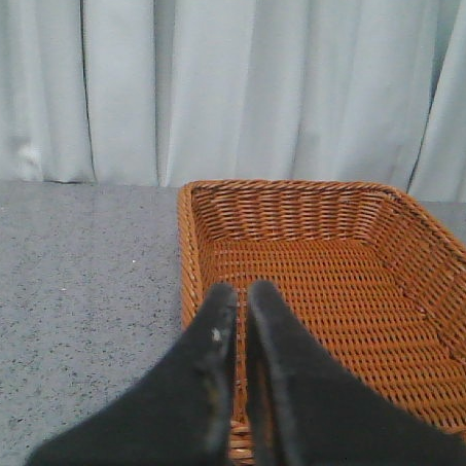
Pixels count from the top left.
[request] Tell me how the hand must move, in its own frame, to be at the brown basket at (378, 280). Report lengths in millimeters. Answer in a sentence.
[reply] It's 134 mm to the right, 166 mm down and 319 mm forward in the gripper's frame.
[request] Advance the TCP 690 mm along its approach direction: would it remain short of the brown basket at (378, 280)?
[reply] No.
